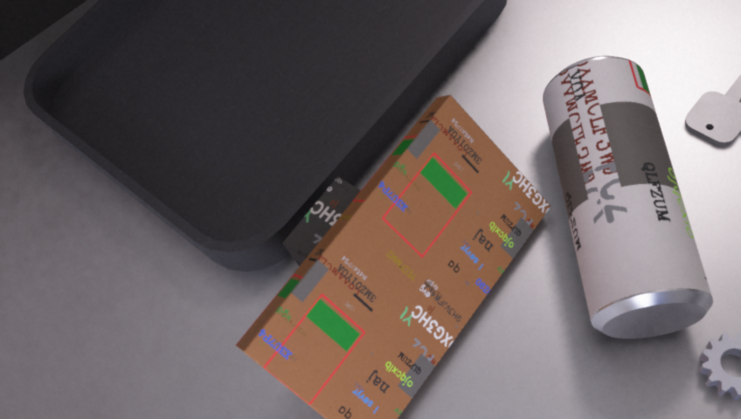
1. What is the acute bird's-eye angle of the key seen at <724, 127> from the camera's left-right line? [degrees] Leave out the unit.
49
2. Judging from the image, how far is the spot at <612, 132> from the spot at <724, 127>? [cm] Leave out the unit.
8.6
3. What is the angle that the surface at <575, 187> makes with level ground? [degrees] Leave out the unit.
57
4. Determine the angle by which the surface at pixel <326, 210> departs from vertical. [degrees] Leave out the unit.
90
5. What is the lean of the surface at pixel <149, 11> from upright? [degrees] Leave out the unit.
90
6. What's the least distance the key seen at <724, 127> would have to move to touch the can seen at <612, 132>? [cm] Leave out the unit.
2.6
